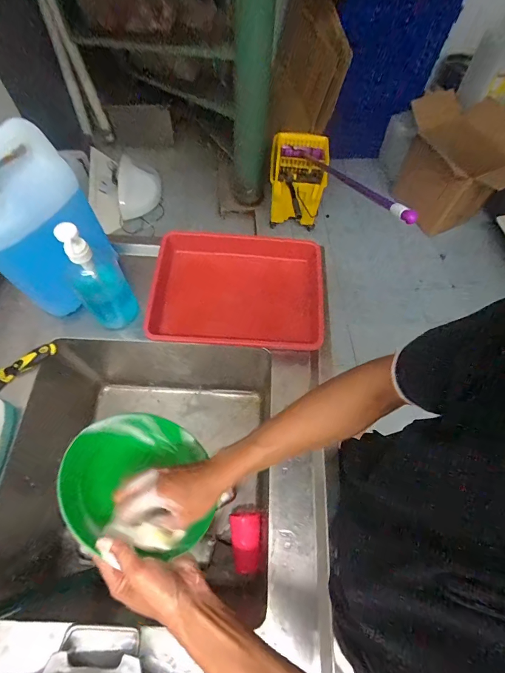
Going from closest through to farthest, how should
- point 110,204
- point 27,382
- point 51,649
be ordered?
point 51,649
point 27,382
point 110,204

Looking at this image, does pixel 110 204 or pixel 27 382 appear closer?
pixel 27 382

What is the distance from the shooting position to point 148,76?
63.88 inches

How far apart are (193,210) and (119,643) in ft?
6.543

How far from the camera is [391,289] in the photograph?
1.819m

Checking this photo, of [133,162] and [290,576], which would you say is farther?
[133,162]

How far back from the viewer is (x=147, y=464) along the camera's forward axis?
0.515 meters

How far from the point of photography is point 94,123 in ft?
7.064

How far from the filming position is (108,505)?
1.427 ft

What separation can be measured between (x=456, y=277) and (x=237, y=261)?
149.7 centimetres

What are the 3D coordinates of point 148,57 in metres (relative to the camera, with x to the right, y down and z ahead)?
(-0.460, -1.233, 1.524)

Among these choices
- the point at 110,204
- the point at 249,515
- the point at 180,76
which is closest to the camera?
the point at 249,515

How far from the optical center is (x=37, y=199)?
55.7 cm

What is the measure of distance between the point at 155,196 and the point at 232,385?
1.521 m

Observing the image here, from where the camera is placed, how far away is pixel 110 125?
2.143 meters

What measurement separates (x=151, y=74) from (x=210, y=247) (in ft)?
4.490

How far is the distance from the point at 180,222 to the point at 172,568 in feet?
6.460

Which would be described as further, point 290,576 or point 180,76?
point 180,76

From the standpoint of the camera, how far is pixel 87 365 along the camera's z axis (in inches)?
32.07

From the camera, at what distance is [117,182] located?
2042 mm

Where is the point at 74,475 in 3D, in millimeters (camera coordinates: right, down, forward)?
(-225, 176, 437)

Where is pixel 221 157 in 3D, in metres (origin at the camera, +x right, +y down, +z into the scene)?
(-0.165, -0.959, 1.851)

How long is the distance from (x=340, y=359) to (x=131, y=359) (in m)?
1.114
